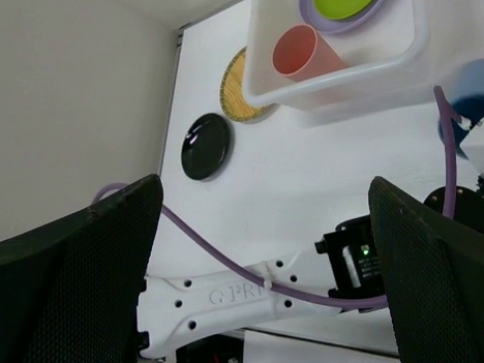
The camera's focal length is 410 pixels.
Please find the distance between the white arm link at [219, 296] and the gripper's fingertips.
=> Distance is 9.6in.
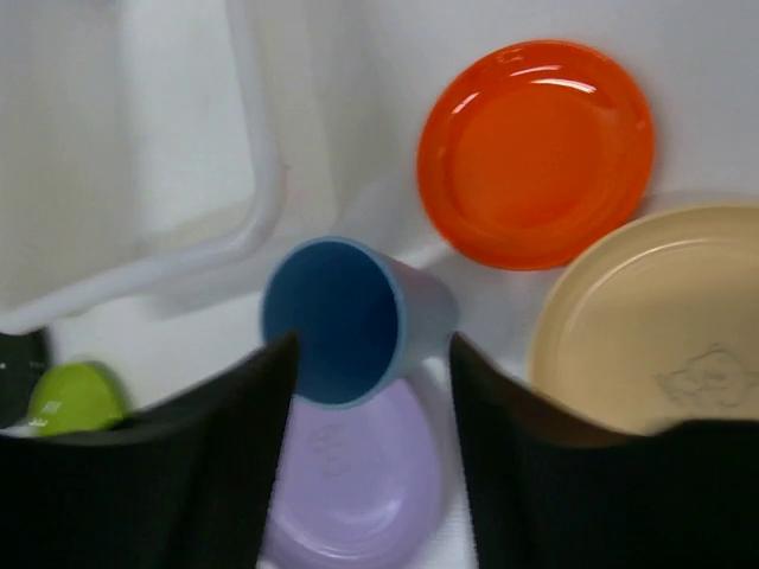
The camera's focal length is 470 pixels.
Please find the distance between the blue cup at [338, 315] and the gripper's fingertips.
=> Distance is 6.0in.
